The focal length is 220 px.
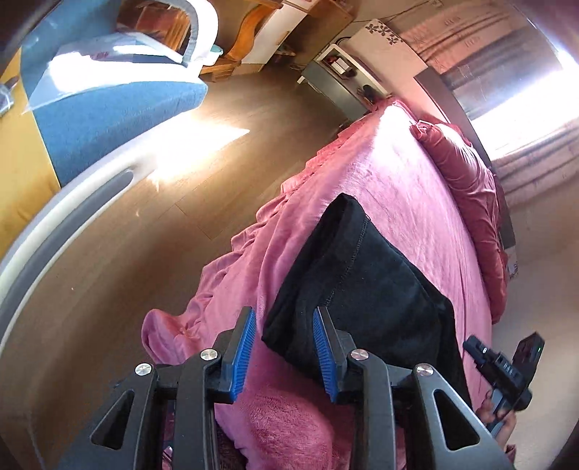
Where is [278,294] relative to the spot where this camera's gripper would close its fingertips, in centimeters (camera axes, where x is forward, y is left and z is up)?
(6.3, 0.6, -0.2)

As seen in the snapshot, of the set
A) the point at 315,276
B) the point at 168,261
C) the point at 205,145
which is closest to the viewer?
the point at 315,276

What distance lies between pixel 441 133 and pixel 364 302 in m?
1.11

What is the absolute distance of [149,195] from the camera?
57.5 centimetres

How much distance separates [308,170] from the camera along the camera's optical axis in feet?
2.18

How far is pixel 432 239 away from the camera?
446 millimetres

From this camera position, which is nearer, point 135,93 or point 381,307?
point 381,307

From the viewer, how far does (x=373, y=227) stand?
0.839ft

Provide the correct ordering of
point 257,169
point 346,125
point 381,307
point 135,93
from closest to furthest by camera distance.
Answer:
point 381,307, point 135,93, point 257,169, point 346,125

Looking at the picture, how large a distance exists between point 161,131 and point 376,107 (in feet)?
4.30

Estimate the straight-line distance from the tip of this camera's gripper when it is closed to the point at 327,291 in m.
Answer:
0.08

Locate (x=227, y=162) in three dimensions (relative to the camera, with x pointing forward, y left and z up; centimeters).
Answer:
(77.1, 21.8, 34.2)

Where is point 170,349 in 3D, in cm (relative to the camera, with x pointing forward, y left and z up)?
(22.6, 13.9, -11.8)

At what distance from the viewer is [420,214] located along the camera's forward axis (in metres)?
0.45

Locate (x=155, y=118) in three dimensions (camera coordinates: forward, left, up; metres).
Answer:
(0.324, 0.258, 0.265)

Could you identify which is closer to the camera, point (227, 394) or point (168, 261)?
point (227, 394)

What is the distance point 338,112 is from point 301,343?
1.80 meters

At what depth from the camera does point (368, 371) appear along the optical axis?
0.07 metres

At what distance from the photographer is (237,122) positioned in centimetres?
86.4

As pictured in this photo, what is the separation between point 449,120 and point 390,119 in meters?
1.04

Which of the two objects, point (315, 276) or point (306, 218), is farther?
point (306, 218)

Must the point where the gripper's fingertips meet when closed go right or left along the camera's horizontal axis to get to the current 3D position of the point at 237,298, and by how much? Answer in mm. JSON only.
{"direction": "left", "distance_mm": 47}

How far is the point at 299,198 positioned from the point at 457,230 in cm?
77.1

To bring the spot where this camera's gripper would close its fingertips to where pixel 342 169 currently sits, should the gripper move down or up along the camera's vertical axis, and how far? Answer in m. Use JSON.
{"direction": "up", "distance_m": 0.189}

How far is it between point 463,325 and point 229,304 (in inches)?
24.81

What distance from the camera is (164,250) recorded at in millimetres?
562

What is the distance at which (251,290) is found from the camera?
21.2cm
